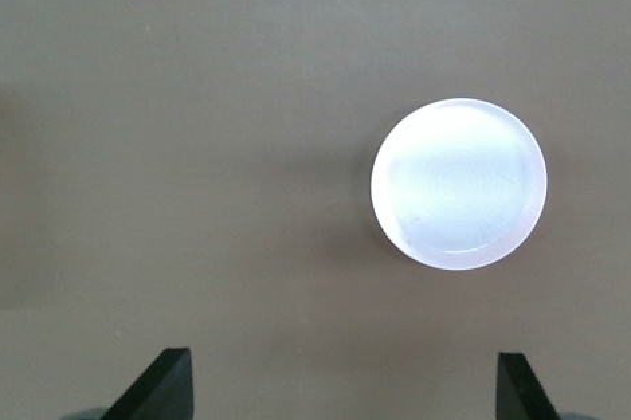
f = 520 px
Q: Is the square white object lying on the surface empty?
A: The white object appears empty, but it is round rather than square.
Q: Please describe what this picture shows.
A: The picture shows a round, whitish dish-like object on a plain greyish-brown surface, with two dark gripper fingers visible at the bottom edge.
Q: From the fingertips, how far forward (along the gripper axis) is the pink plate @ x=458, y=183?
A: approximately 40 centimetres
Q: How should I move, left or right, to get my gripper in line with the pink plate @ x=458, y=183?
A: right
